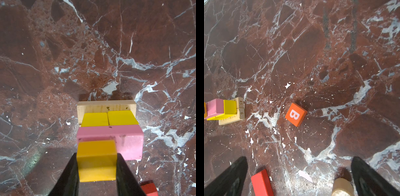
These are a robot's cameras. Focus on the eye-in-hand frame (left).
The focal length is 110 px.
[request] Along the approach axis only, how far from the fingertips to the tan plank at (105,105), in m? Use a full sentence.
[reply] In the pointing direction, the distance still to close between the jaws and the tan plank at (105,105) is 0.058 m.
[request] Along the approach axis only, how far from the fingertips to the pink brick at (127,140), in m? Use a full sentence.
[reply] In the pointing direction, the distance still to close between the jaws and the pink brick at (127,140) is 0.010 m.
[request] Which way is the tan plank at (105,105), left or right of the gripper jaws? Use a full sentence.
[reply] Relative to my fingers, the tan plank at (105,105) is on my right.
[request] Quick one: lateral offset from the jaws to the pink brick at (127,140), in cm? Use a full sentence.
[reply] The lateral offset of the pink brick at (127,140) from the gripper fingertips is 2.7 cm right.
